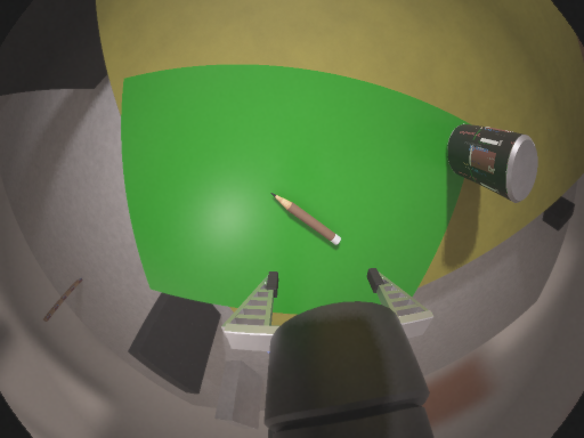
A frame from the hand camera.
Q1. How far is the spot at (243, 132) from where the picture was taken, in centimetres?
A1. About 21.3 centimetres.

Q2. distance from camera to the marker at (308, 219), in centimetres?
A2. Maybe 24.6 centimetres.

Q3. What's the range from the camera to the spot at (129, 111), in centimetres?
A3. Maybe 19.1 centimetres.

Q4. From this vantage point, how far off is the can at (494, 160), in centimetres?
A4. Around 13.5 centimetres.

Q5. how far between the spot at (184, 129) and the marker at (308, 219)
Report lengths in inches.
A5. Somewhere around 7.2 inches.

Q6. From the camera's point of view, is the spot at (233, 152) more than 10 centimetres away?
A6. yes

